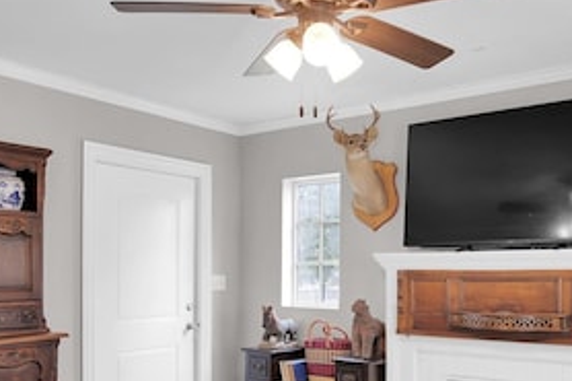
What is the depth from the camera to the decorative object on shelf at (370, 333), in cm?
409.4
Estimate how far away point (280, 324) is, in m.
4.715
